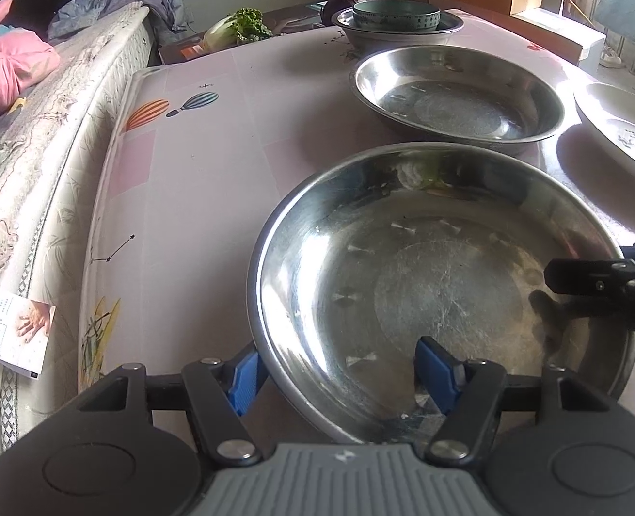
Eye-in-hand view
I'd like to know which is nearer the camera: pixel column 128, row 221 or the green bowl at pixel column 396, row 16.
pixel column 128, row 221
From where this photo was taken, how far away is the steel bowl at pixel column 365, row 38? In cm, please. Just the number.
36.4
How far from the camera would you say the steel plate at pixel column 437, row 278 is? In cm, please. Just the number.
17.9
Pixel column 144, row 356: less than 40 cm from camera? True or false?
true
What distance is pixel column 251, row 122 from the camera at? In cm, please. Just the number.
32.3
So how far is the green bowl at pixel column 396, row 16 from the steel plate at pixel column 437, row 278? In cm, please. Just the number.
33.9
What's the camera's distance to pixel column 339, row 94? In cm, please. Just the number.
34.0
